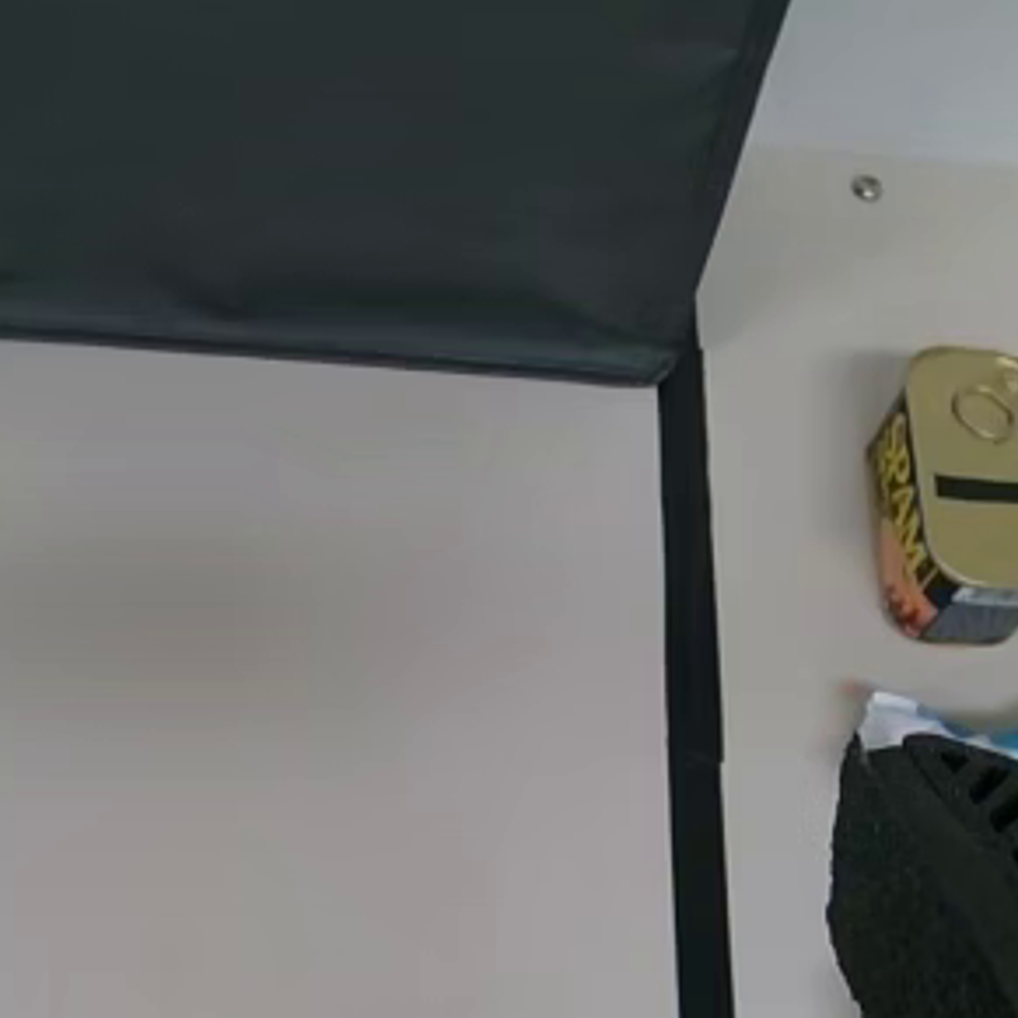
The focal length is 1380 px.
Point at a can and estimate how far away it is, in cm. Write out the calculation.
Pixel: (977, 536)
Edge pixels: (960, 349), (989, 641)
Apparent span = √((989 − 960)² + (641 − 349)²) = 293 px
Physical span ≈ 10.6 cm
Depth = focal length × physical span ÷ apparent span = 1380 × 10.6 ÷ 293 = 49.9 cm
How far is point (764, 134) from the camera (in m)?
0.588
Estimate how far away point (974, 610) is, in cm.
46.8
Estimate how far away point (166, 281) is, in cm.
50.4
